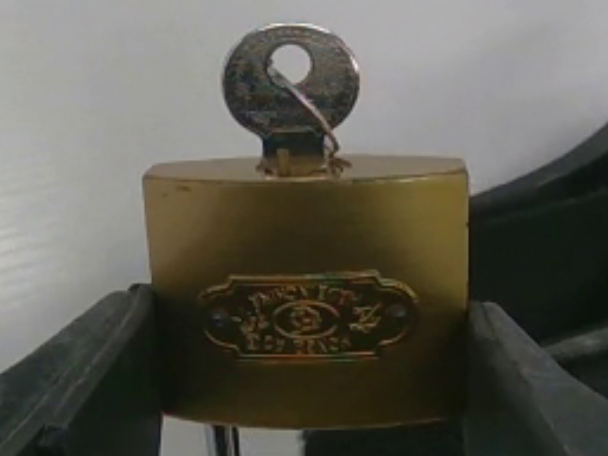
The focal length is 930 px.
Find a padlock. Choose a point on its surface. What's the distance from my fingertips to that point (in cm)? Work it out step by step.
Where the fingertips would meet: pixel (315, 313), depth ≈ 15.0 cm
Padlock: pixel (311, 268), depth ≈ 13.3 cm
Ahead = object depth - fingertip depth = 13.3 - 15.0 = -1.7 cm
Right of the fingertips ≈ 0.0 cm
Down from the fingertips ≈ -0.8 cm
Total distance = √(ahead² + right² + down²) = √((-1.7)² + 0.0² + (-0.8)²) = 1.9 cm
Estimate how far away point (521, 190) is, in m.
0.273
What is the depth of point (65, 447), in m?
0.090
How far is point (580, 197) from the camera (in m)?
0.270
